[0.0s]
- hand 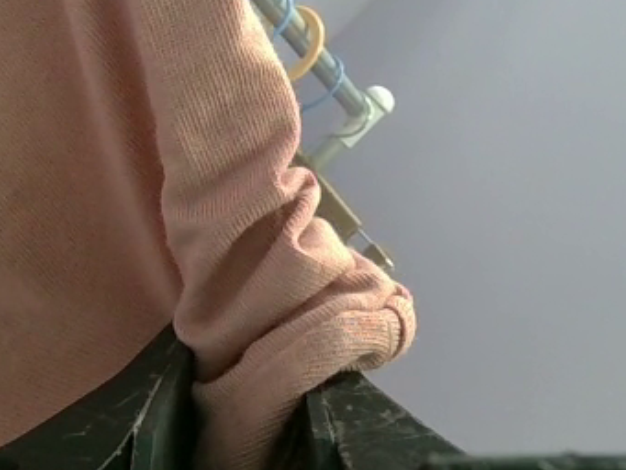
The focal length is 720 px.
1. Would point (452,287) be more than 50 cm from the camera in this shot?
yes
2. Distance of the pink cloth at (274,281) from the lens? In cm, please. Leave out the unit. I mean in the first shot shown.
11.1
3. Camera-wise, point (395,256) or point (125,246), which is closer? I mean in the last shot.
point (125,246)
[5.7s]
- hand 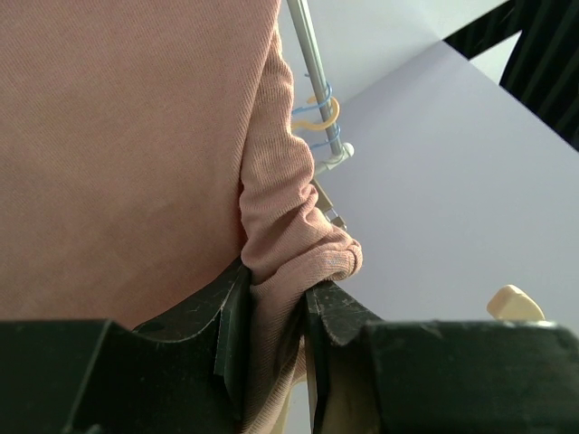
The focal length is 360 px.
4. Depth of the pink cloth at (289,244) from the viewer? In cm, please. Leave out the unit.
11.3
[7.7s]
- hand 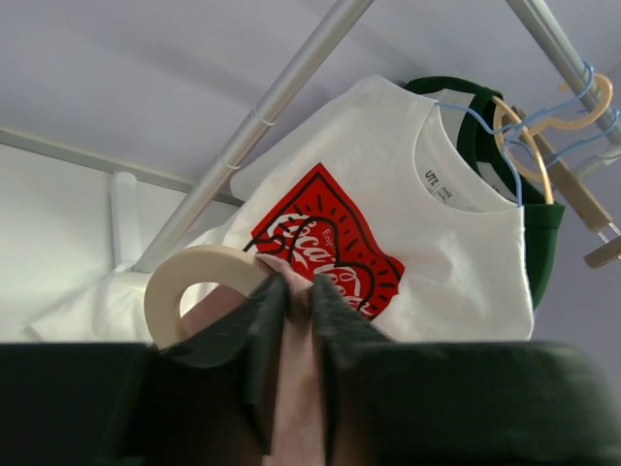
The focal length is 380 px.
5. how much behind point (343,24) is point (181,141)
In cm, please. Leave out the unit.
35.2
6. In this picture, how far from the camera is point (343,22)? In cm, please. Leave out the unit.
26.8
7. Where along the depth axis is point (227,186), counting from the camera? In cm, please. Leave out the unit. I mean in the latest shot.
71.6
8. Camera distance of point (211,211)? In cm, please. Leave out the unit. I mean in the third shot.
66.8
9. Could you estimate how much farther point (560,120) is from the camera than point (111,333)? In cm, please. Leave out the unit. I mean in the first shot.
65.4
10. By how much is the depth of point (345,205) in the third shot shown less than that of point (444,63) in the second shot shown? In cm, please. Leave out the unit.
34.1
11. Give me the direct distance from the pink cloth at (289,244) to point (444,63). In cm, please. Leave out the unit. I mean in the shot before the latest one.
95.6
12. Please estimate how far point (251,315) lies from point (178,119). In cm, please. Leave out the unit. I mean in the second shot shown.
7.0
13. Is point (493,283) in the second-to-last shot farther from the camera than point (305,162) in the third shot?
yes
